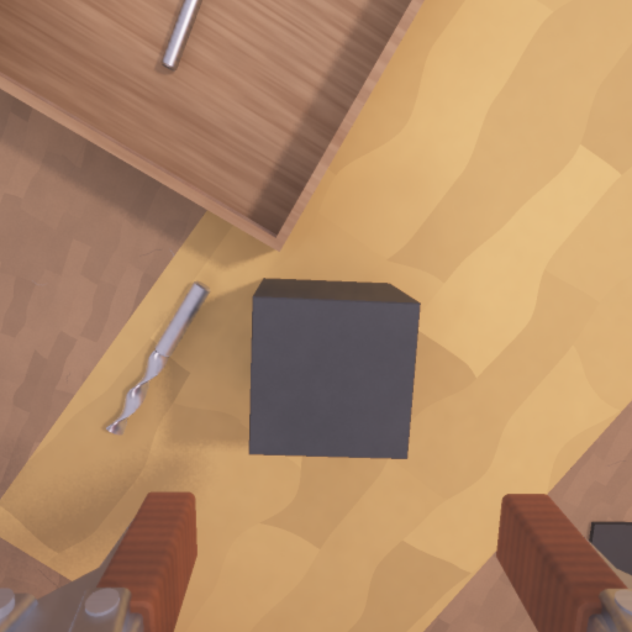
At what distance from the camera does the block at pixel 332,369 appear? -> 16.7 cm
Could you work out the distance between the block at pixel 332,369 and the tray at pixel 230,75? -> 12.7 cm
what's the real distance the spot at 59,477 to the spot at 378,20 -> 24.8 cm
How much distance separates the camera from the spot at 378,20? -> 19.6 cm
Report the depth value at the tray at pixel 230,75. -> 19.7 cm
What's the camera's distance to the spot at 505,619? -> 25.5 cm
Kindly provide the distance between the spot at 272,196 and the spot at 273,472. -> 12.9 cm
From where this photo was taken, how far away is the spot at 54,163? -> 20.4 cm
